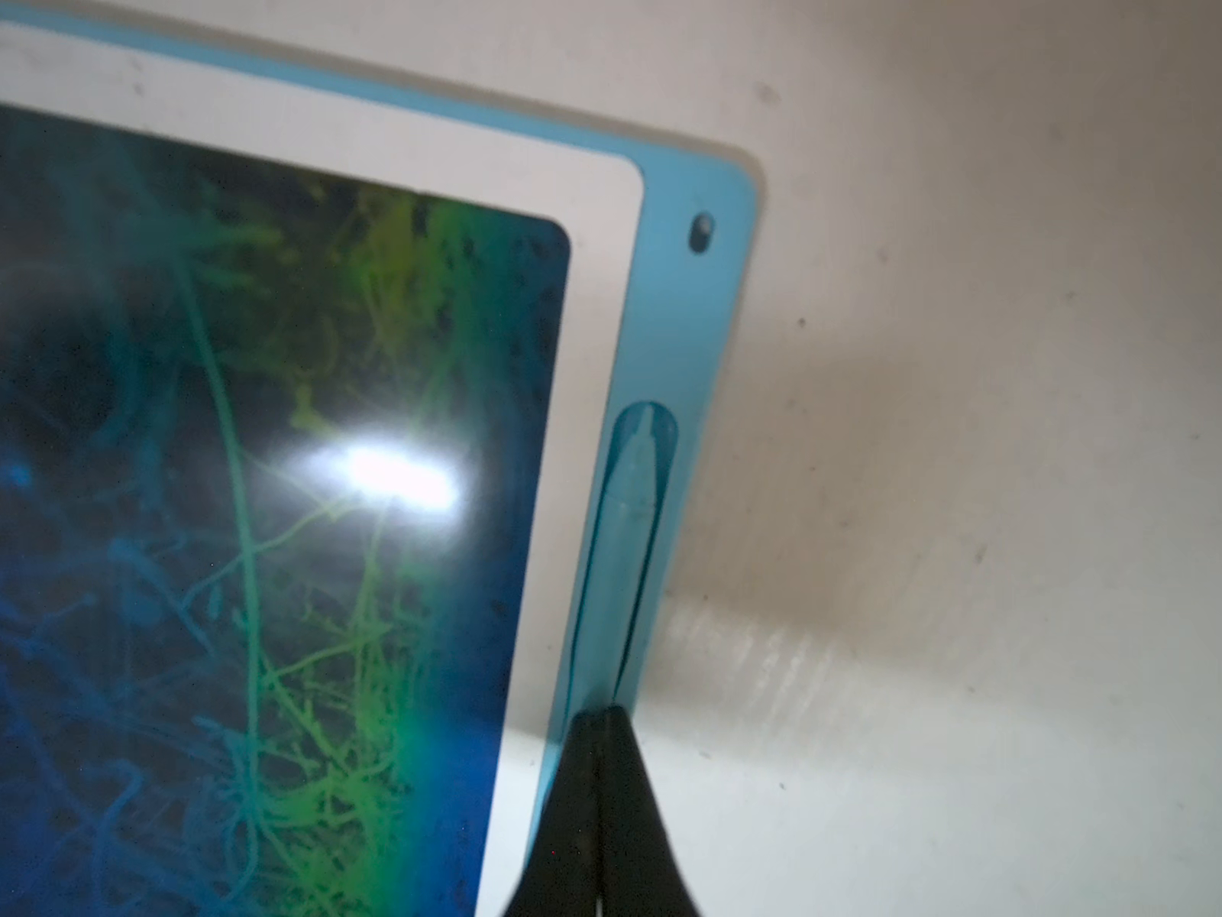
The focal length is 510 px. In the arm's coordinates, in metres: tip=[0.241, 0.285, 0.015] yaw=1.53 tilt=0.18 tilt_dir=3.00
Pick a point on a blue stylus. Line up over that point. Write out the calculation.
Blue stylus: at (629, 524)
Going straight down, the gripper lands at: (586, 720)
Gap right in the image: about 0.007 m
Gap up in the image: about 0.039 m
Image right, in the arm's axes = (cos(yaw), sin(yaw)) = (cos(1.53), sin(1.53)) = (0.041, 0.999)
Image up, in the arm's axes = (-sin(yaw), cos(yaw)) = (-0.999, 0.041)
Move = gap right * image right + gap up * image up = 0.007 * (0.041, 0.999) + 0.039 * (-0.999, 0.041) = (-0.039, 0.009) m
Goal = tip + move = (0.241, 0.285) + (-0.039, 0.009) = (0.202, 0.294) m
Distance to move = sqrt((-0.039)^2 + 0.009^2) = 0.040 m
Lined up before moving (within 0.02 m)? 0.040 >= 0.02, so no
